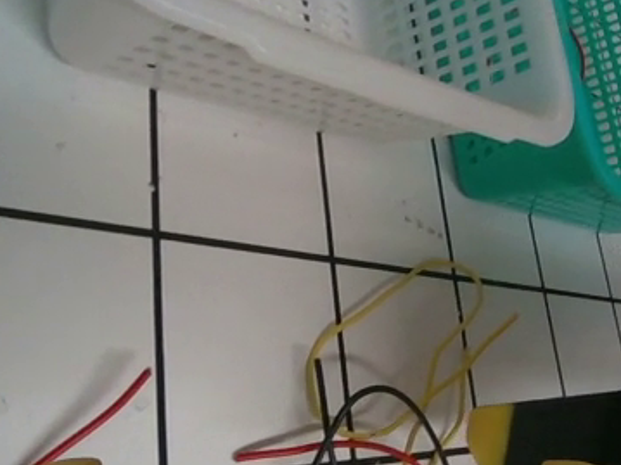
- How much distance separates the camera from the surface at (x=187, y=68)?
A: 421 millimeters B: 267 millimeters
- B
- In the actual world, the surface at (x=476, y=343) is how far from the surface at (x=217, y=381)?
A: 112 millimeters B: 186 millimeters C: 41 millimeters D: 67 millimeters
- B
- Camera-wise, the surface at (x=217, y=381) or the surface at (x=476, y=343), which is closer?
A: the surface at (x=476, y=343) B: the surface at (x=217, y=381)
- B
